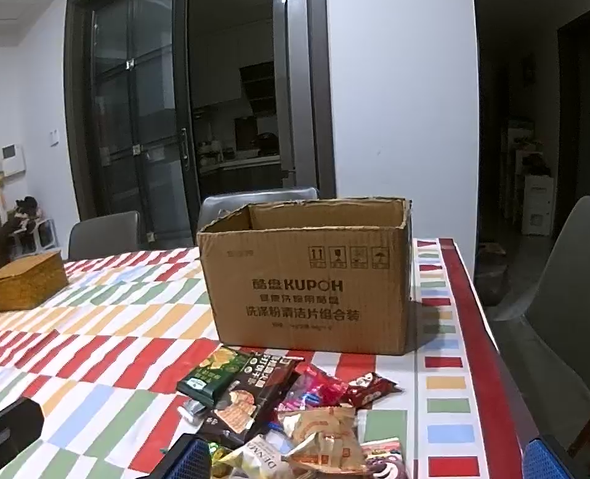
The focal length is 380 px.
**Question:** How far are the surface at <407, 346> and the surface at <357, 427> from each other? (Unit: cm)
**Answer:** ~14.2 cm

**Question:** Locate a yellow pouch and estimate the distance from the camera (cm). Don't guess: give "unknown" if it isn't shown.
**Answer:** <270, 464>, 24.1 cm

